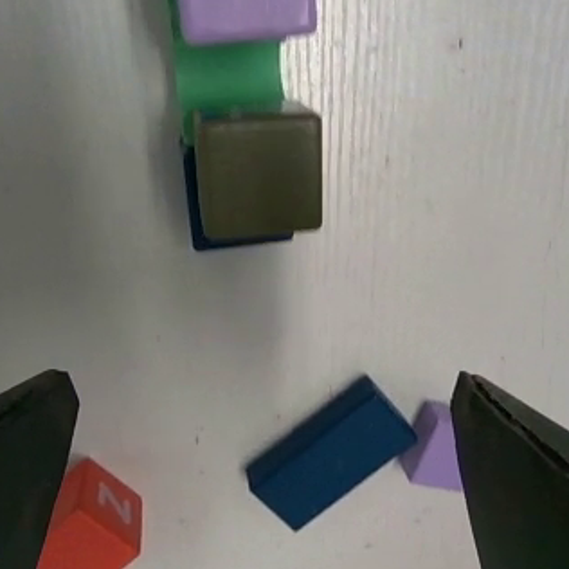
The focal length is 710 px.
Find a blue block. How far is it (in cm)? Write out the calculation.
Pixel: (350, 438)
Endpoints: (266, 504), (393, 406)
Size in pixels = √((393 - 266)² + (504 - 406)²) = 160 px
True size ≈ 6.0 cm
Distance from the camera = focal length × true size / size in pixels = 710 × 6.0 / 160 = 26.6 cm
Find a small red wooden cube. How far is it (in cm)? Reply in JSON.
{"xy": [98, 515], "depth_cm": 23.6}
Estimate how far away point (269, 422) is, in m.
0.264
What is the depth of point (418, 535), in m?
0.299
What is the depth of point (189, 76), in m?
0.193
